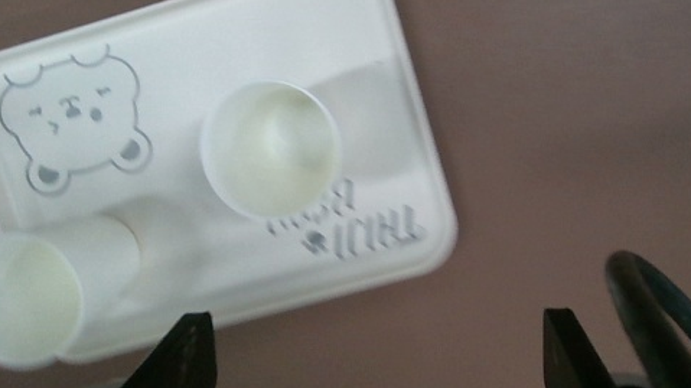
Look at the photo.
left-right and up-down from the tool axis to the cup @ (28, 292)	Left 215 mm, down 63 mm.
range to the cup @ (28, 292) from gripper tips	273 mm.
